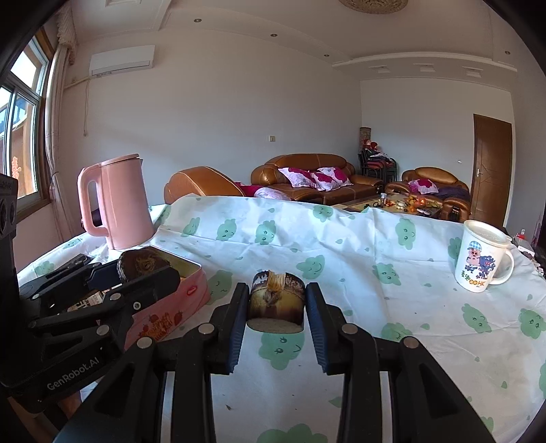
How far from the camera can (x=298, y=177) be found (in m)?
2.511

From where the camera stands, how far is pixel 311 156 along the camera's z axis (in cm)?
311.3

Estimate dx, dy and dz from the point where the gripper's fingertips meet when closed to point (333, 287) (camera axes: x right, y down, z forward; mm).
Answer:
(79, 37, 150)

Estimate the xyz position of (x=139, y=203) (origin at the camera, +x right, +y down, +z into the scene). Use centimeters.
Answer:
(-32.7, -7.5, 42.3)

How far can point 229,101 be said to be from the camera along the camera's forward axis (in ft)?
7.541

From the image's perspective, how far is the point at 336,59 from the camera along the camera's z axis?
9.228 ft

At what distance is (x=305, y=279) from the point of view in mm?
301

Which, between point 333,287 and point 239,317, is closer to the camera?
point 239,317

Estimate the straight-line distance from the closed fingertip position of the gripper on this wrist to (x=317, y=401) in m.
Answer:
0.108

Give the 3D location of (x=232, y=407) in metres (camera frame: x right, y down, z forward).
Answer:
(-0.036, 0.142, 0.127)

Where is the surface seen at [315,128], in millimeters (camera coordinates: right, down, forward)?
(693, -1852, 3270)

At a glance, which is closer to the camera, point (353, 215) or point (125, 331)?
point (125, 331)

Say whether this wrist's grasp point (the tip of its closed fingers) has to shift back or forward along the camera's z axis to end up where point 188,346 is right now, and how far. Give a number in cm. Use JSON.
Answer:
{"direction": "back", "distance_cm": 6.4}

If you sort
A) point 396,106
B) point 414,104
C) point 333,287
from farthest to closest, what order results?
point 396,106, point 414,104, point 333,287

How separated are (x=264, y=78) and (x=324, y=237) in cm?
310.4

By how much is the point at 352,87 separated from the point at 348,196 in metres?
2.968

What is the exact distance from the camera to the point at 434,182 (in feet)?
9.042

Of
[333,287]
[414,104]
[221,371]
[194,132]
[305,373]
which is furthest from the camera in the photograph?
[414,104]

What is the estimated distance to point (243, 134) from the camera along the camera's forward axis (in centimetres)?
257.9

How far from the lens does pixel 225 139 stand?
2.448m

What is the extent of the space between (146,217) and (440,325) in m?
0.610

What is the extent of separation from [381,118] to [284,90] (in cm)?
234.6

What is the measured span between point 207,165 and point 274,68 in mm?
1895

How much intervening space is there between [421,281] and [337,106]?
423.6cm

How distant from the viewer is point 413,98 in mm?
2858

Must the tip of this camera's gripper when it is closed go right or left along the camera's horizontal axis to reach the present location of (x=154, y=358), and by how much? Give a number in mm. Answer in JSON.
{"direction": "left", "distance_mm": 46}

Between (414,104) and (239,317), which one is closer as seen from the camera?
(239,317)
